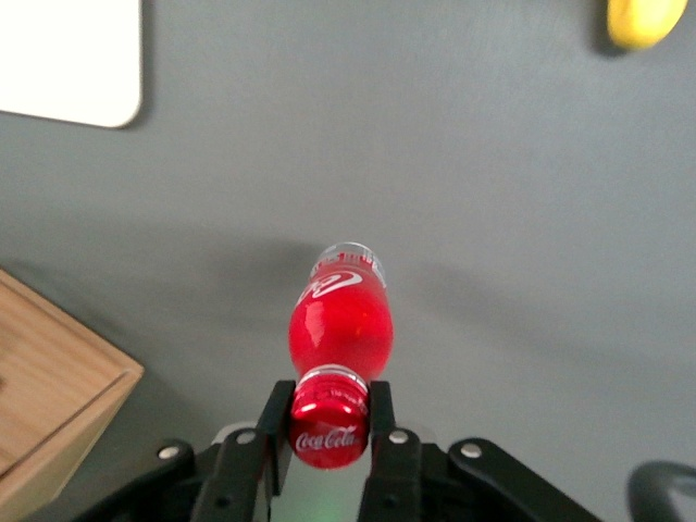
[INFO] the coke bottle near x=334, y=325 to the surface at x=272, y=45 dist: 32 cm.
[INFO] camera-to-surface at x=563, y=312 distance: 45 cm.
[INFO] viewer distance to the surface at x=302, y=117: 41 cm.
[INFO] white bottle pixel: Not visible.
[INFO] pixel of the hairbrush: Hairbrush not found.
